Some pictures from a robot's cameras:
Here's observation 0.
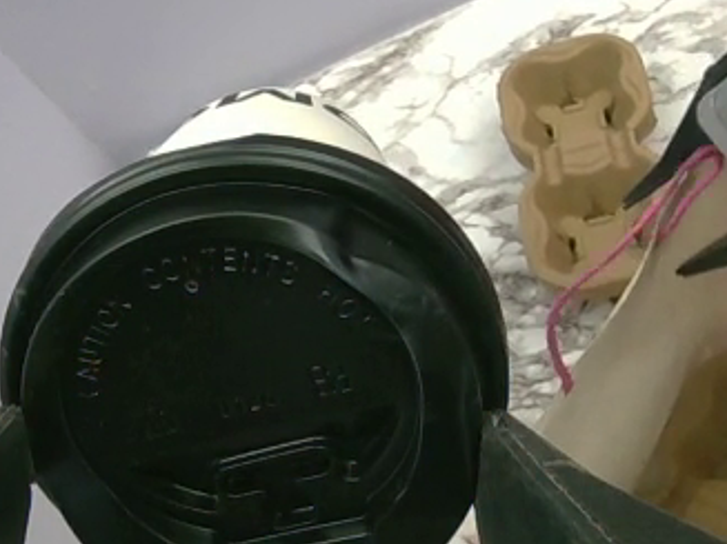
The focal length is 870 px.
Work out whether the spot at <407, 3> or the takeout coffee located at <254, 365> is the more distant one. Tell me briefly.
The spot at <407, 3> is further away.

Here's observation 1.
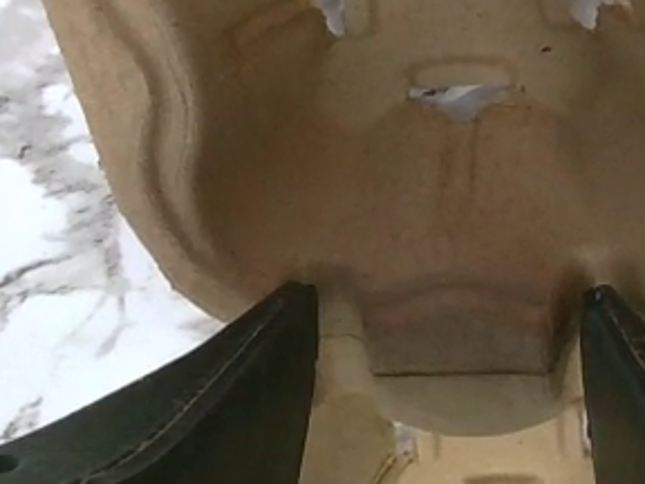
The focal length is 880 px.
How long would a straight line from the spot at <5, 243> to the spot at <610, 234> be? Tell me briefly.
That's roughly 13.9 cm.

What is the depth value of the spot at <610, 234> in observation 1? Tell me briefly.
Depth: 13.7 cm.

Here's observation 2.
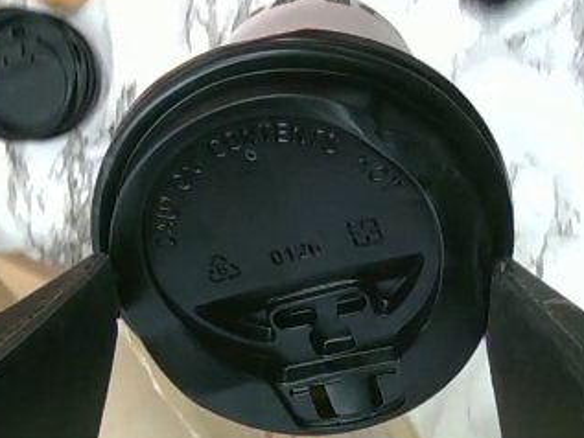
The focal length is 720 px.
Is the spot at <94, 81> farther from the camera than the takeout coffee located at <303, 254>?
Yes

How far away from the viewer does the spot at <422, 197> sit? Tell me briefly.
Somewhere near 13.4 cm.

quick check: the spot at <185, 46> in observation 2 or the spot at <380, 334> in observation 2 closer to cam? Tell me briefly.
The spot at <380, 334> in observation 2 is closer.

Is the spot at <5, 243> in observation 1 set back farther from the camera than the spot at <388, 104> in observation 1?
Yes

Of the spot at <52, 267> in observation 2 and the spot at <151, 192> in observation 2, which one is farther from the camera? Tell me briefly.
I'd go with the spot at <52, 267> in observation 2.

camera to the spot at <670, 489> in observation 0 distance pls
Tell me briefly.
Roughly 53.6 cm from the viewpoint.

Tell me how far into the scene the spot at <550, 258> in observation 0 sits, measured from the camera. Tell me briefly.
It's about 61.2 cm away.

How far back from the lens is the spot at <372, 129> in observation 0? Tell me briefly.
The depth is 80.1 cm.

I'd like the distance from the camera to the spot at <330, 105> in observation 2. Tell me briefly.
Close to 12.7 cm.

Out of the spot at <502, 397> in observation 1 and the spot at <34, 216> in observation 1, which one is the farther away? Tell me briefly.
That would be the spot at <34, 216> in observation 1.

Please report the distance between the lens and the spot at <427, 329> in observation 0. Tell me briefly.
I'd say 13.7 cm.

